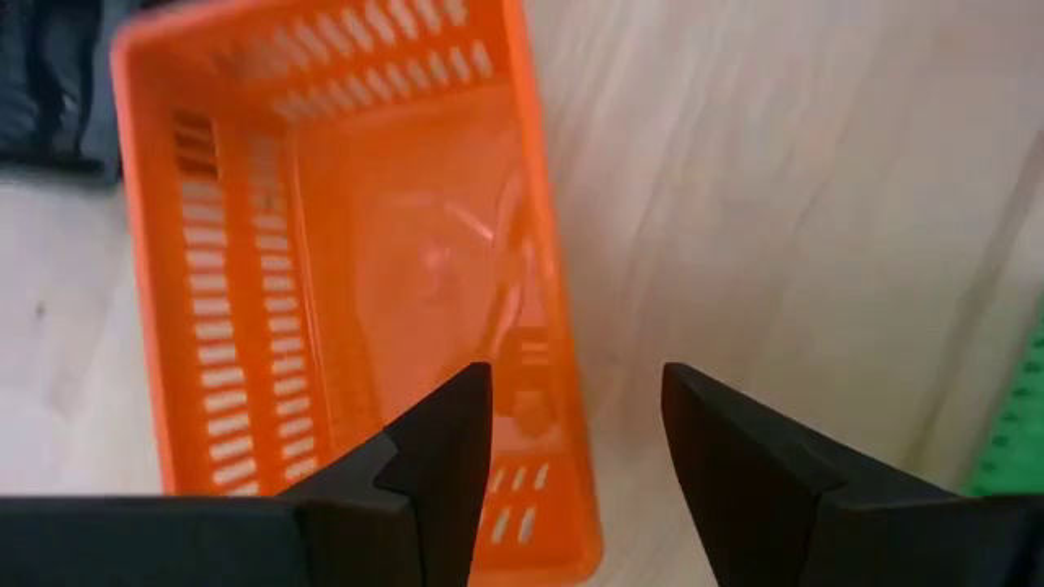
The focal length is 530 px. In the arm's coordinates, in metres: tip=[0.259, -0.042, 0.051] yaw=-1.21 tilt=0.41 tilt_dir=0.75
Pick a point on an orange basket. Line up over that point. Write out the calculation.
Orange basket: at (338, 198)
Spot straight below the gripper: (576, 388)
Gap right in the picture ≈ -0.087 m
Gap up in the picture ≈ 0.058 m
Picture right, in the arm's axes = (cos(yaw), sin(yaw)) = (cos(-1.21), sin(-1.21)) = (0.353, -0.936)
Picture up, in the arm's axes = (-sin(yaw), cos(yaw)) = (0.936, 0.353)
Move = gap right * picture right + gap up * picture up = -0.087 * (0.353, -0.936) + 0.058 * (0.936, 0.353) = (0.024, 0.102) m
New position = tip + move = (0.259, -0.042) + (0.024, 0.102) = (0.283, 0.060) m
Length of the move = sqrt(0.024^2 + 0.102^2) = 0.105 m
Lined up before moving (within 0.02 m)? 0.105 >= 0.02, so no
